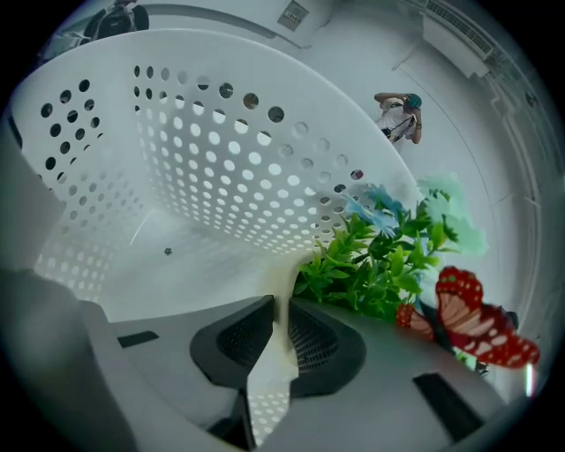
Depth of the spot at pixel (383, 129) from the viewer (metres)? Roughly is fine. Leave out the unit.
1.19

